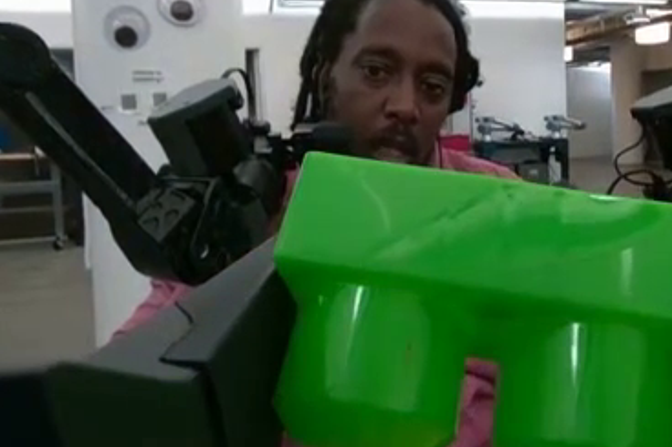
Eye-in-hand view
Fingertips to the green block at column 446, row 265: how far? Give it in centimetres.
3.1 centimetres

